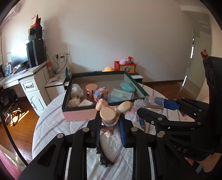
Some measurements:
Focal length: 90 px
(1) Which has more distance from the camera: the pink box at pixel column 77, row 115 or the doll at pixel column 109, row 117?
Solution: the pink box
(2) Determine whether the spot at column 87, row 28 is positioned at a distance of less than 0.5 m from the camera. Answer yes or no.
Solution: no
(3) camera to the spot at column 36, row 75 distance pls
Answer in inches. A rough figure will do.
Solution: 29 in
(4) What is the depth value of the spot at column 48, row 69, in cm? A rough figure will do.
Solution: 105 cm
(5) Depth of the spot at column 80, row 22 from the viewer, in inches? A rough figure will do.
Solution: 37 in
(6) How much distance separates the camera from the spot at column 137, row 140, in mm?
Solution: 61 mm
